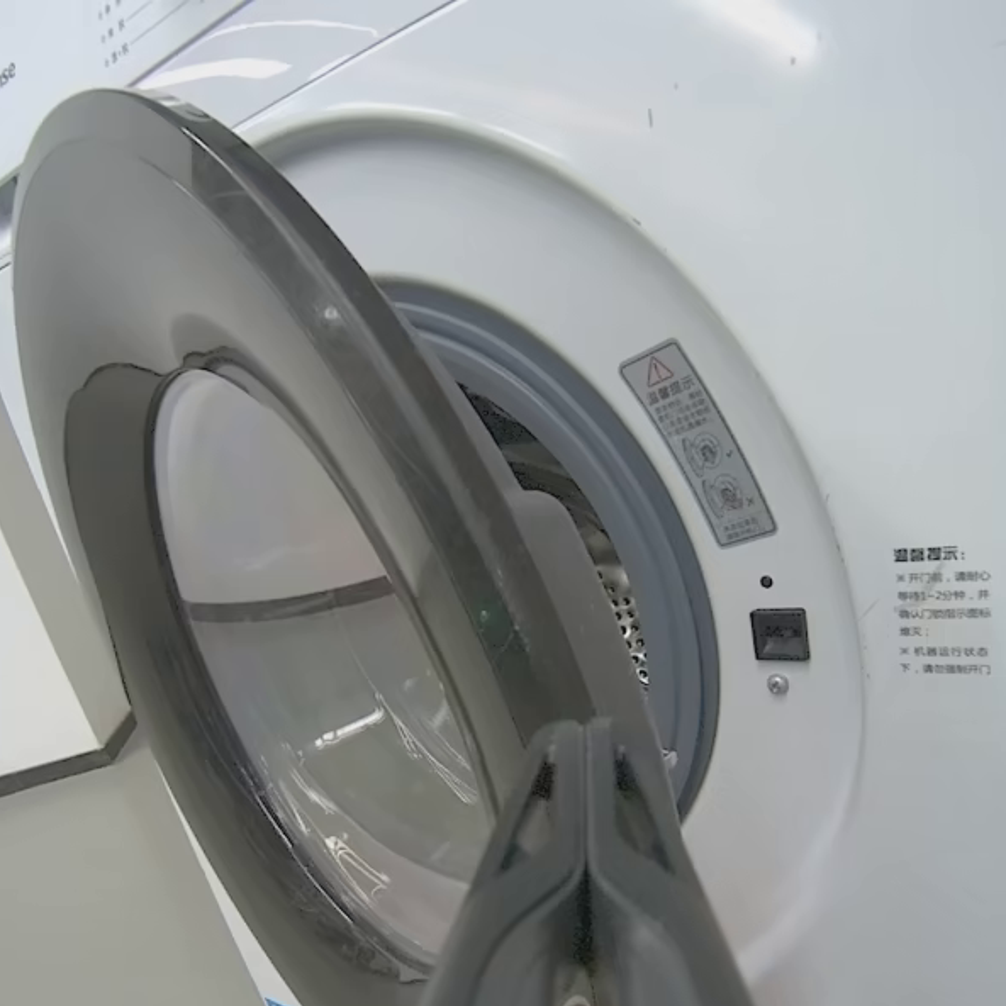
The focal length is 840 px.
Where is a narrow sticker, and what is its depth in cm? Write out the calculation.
Position in the image: (660, 375)
Edges: (648, 353), (754, 536)
Apparent size = √((754 - 648)² + (536 - 353)²) = 211 px
Real size ≈ 8.1 cm
Depth = focal length × real size / apparent size = 840 × 8.1 / 211 = 32.2 cm
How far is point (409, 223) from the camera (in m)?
0.330
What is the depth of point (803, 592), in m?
0.318
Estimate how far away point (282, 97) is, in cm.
31.8
